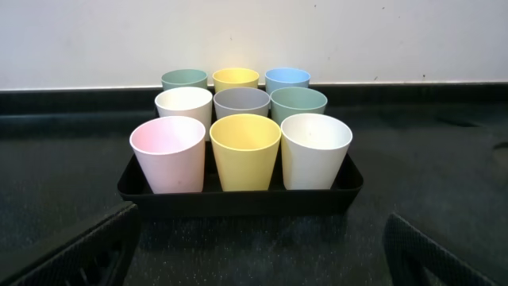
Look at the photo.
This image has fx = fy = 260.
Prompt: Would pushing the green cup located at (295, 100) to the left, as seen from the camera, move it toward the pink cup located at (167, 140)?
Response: Yes

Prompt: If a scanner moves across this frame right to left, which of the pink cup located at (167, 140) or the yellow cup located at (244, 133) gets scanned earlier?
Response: The yellow cup

